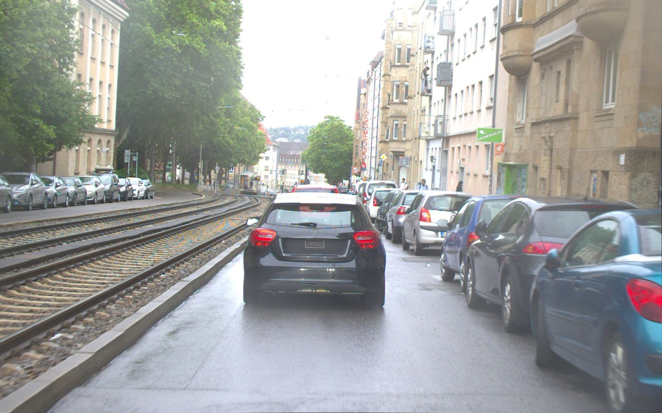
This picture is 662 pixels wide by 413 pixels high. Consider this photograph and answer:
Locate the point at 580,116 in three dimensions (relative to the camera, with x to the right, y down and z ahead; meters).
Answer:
(6.52, -2.21, 30.63)

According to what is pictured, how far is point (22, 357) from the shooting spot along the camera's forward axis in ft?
32.5

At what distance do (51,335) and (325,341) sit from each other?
263cm

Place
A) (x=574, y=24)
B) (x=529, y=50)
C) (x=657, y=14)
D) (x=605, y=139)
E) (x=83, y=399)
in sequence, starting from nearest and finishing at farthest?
(x=83, y=399) → (x=657, y=14) → (x=605, y=139) → (x=574, y=24) → (x=529, y=50)

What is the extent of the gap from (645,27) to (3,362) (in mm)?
19049

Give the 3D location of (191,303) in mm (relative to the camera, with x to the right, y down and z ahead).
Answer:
(-1733, 1277, 14970)

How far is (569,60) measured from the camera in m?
33.8

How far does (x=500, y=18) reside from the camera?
48610 millimetres

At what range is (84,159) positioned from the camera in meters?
78.0

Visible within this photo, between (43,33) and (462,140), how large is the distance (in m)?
25.6

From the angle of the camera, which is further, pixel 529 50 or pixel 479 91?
pixel 479 91

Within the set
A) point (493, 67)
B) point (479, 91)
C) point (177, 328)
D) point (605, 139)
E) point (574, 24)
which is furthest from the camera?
point (479, 91)

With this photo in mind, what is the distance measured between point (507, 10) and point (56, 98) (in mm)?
27505

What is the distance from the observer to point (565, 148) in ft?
107

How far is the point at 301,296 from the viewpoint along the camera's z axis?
1391 cm

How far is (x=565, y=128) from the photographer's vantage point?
32856mm

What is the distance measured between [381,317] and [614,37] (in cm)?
1568

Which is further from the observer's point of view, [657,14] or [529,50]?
[529,50]

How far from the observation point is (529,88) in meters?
40.6

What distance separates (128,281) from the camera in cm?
1817

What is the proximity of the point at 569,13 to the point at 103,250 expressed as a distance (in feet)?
54.5

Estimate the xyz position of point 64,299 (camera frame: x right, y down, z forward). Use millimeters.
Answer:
(-3374, 1245, 15114)
